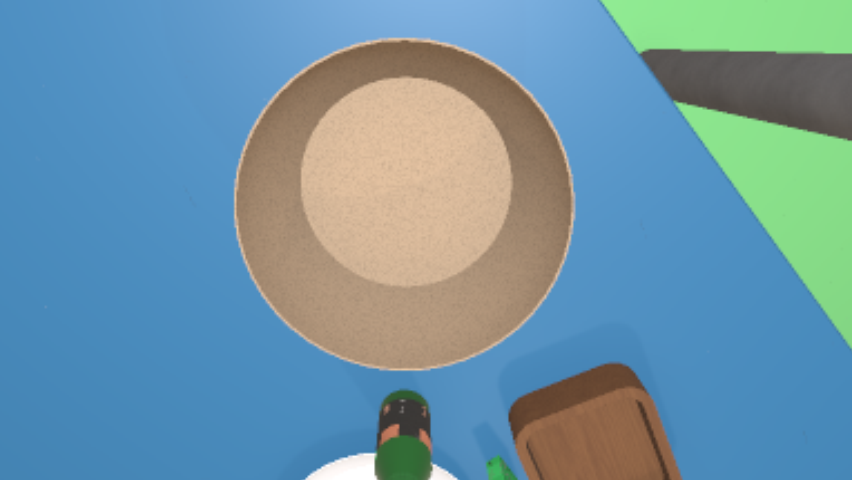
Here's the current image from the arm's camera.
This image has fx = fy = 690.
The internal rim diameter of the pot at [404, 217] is 21.4 centimeters.
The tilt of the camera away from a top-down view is 16 deg.
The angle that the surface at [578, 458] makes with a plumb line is 90 deg.
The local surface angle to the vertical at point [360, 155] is 90 deg.
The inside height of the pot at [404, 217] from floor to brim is 9.8 centimeters.
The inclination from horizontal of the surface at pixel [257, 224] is 78 deg.
